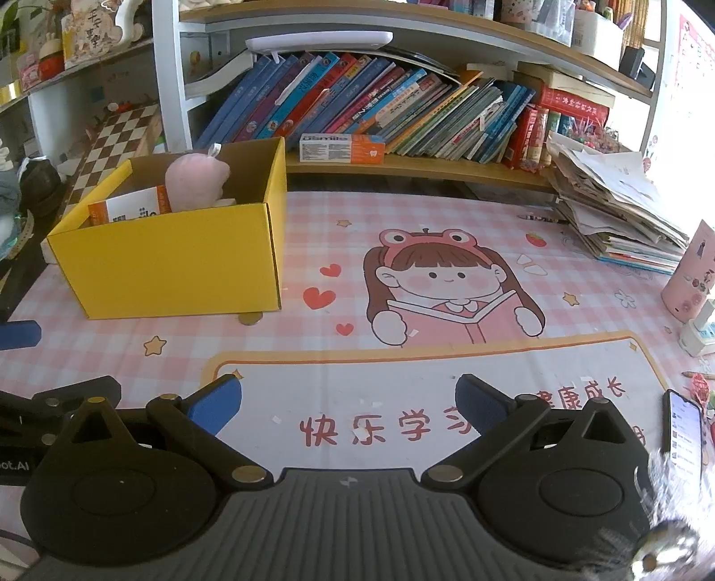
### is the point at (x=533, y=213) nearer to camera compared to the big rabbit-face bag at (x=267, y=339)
I don't see the big rabbit-face bag anywhere in the frame.

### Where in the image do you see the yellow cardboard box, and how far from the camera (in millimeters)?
(x=178, y=259), 269 millimeters

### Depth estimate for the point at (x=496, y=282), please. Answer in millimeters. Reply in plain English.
I'd say 380 millimeters.

